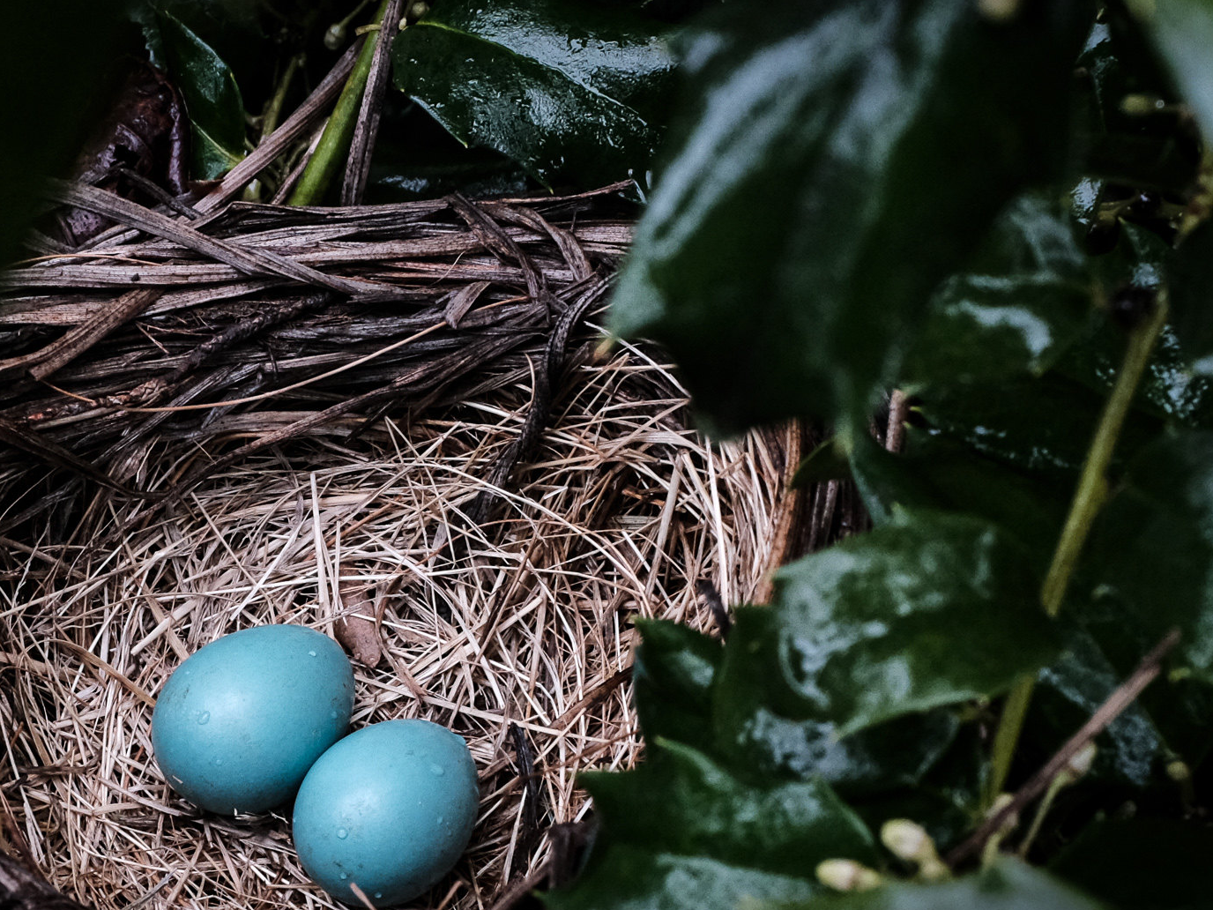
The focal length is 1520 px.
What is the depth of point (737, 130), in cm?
15.3
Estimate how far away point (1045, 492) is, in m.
0.217
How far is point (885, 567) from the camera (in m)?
0.187
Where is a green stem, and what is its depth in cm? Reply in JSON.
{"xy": [1077, 524], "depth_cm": 19.1}
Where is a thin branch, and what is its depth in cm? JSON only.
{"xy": [1068, 749], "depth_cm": 19.5}
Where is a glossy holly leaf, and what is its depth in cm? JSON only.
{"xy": [700, 853], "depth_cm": 20.9}
